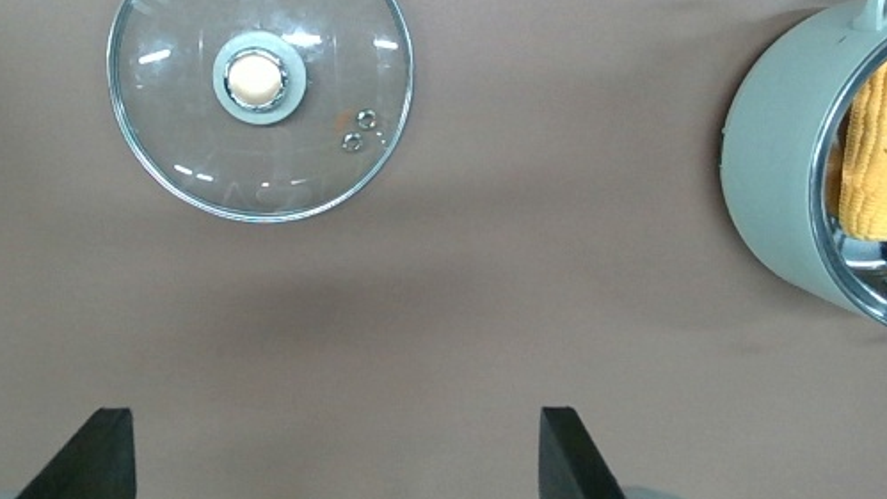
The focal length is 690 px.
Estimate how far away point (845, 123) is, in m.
0.528
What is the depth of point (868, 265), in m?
0.546
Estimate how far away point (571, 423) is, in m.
0.139
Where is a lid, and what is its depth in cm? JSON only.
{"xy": [260, 50], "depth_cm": 50.3}
